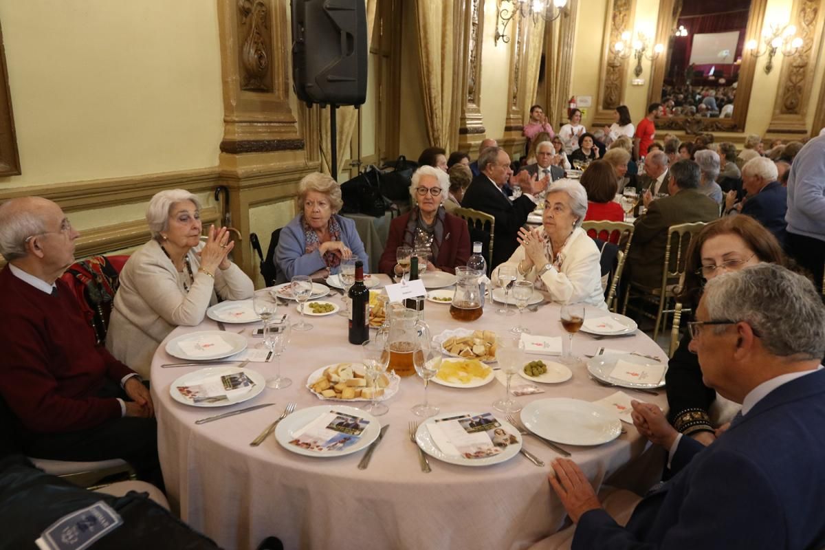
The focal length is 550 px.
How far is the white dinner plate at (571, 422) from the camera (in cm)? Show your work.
Endpoints: (519, 415), (622, 428)
True size ≈ 27.3 cm
Size in the image = √((622 − 519)² + (428 − 415)²) = 104 px
Depth = focal length × true size / size in the image = 550 × 27.3 / 104 = 144.4 cm
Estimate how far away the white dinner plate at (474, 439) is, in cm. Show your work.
Endpoints: (414, 439), (522, 439)
True size ≈ 25.3 cm
Size in the image = 522 − 414 = 108 px
Depth = focal length × true size / size in the image = 550 × 25.3 / 108 = 128.8 cm
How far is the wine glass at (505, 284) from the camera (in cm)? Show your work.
Endpoints: (506, 264), (506, 313)
True size ≈ 21.9 cm
Size in the image = 313 − 264 = 49 px
Depth = focal length × true size / size in the image = 550 × 21.9 / 49 = 245.8 cm
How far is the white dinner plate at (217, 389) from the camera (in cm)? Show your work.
Endpoints: (169, 391), (265, 382)
True size ≈ 28.1 cm
Size in the image = √((265 − 169)² + (391 − 382)²) = 96 px
Depth = focal length × true size / size in the image = 550 × 28.1 / 96 = 161.0 cm
